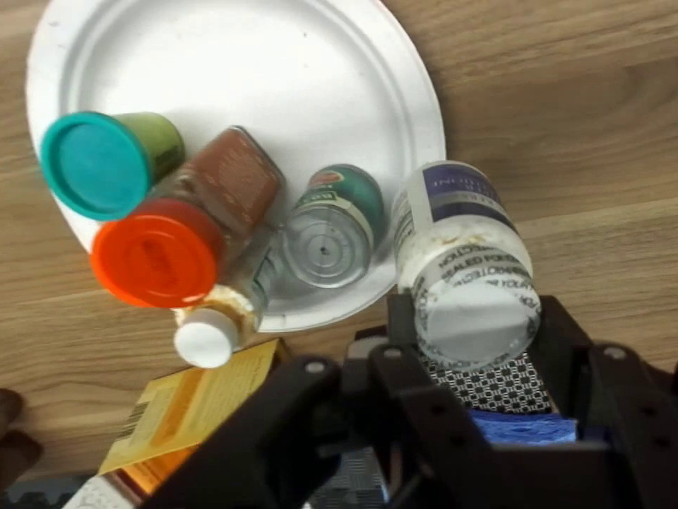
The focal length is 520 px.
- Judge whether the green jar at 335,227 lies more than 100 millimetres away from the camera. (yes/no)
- yes
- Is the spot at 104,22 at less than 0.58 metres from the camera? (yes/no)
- yes
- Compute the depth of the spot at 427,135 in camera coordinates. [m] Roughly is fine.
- 0.26 metres
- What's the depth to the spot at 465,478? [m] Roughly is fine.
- 0.08 metres
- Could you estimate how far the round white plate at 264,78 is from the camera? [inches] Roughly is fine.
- 11 inches
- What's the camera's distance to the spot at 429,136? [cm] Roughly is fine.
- 26 centimetres
